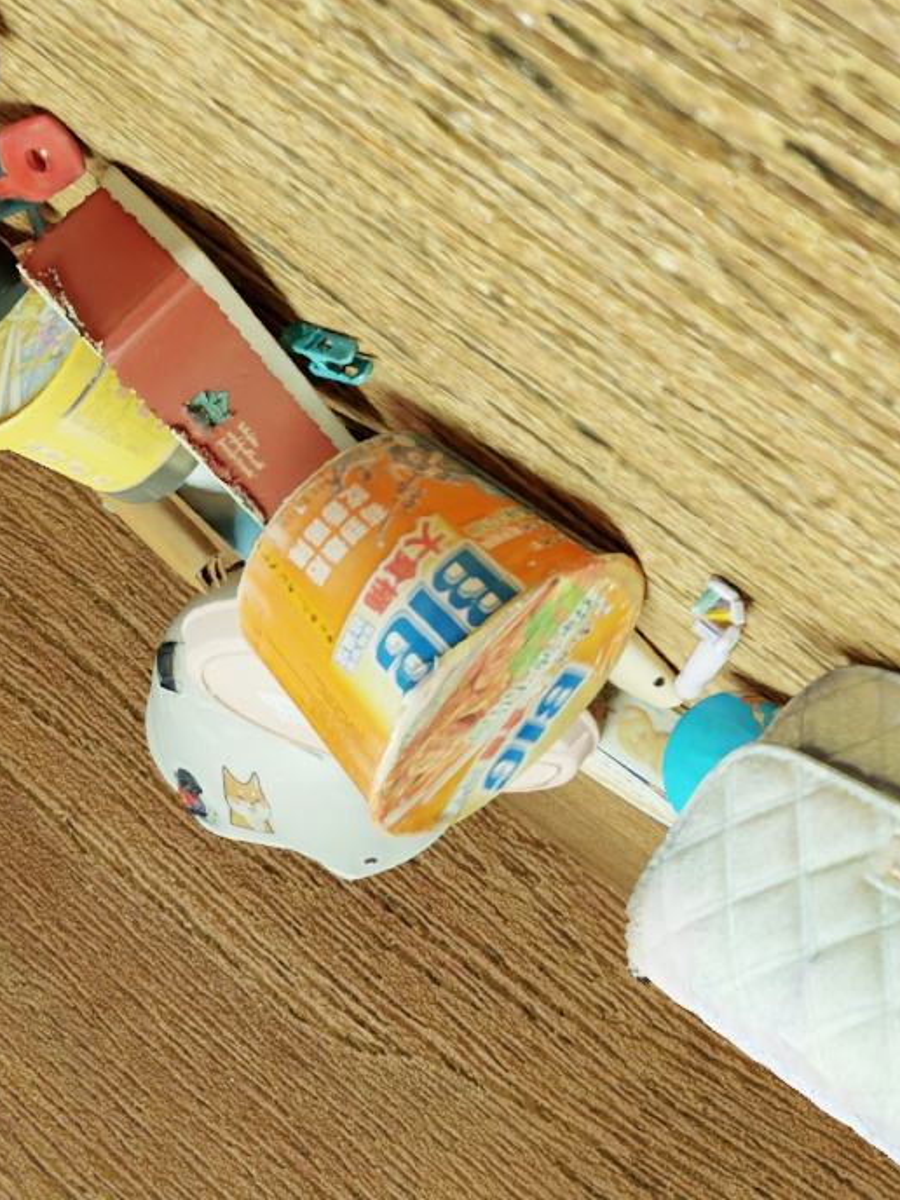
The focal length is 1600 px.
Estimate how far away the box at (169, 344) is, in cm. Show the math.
Endpoints: (70, 211), (310, 475)
Actual size ≈ 15.4 cm
Size in pixels = √((310 - 70)² + (475 - 211)²) = 357 px
Depth = focal length × actual size / size in pixels = 1600 × 15.4 / 357 = 69.0 cm
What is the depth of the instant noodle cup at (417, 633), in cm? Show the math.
Endpoints: (252, 548), (566, 730)
Actual size ≈ 15.2 cm
Size in pixels = √((566 - 252)² + (730 - 548)²) = 363 px
Depth = focal length × actual size / size in pixels = 1600 × 15.2 / 363 = 67.0 cm
